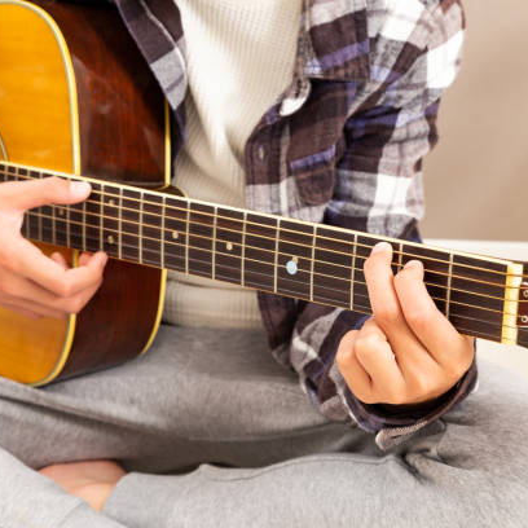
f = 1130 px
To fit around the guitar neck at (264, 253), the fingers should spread 5 cm.
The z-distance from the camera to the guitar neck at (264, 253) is 76 cm.
